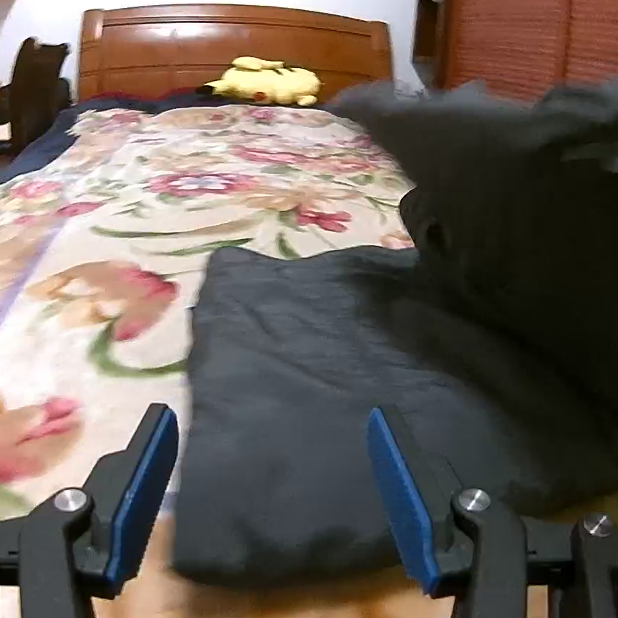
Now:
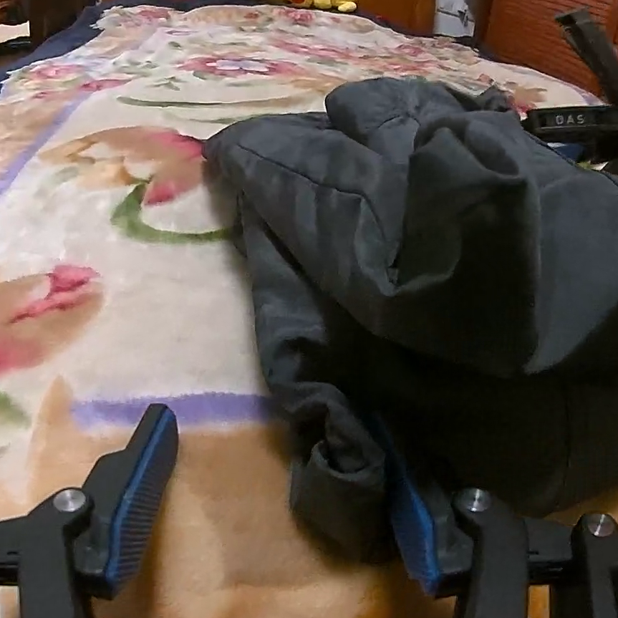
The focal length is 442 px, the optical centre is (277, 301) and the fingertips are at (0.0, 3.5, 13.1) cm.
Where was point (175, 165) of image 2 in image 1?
[139, 302]
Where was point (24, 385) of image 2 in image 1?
[34, 488]
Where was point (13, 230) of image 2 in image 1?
[11, 366]
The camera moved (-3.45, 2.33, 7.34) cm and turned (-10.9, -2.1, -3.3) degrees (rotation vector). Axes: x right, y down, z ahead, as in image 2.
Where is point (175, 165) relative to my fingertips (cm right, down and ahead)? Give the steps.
In image 1: (139, 302)
Lens distortion: too large to triangulate
Estimated depth ≈ 32.5 cm
Right of the camera ≈ -7.9 cm
Down from the camera ≈ -10.6 cm
Offset = (right, down, depth) − fingertips = (-7.9, -10.6, 32.5) − (0.0, 3.5, 13.1) = (-7.9, -14.1, 19.4) cm
Between the fingers? no
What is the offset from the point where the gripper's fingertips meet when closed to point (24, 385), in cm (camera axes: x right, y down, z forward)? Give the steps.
In image 1: (34, 488)
Lens distortion: too large to triangulate
Estimated depth ≈ 14.4 cm
Right of the camera ≈ -9.5 cm
Down from the camera ≈ 3.2 cm
Offset = (right, down, depth) − fingertips = (-9.5, 3.2, 14.4) − (0.0, 3.5, 13.1) = (-9.5, -0.3, 1.3) cm
Between the fingers? no
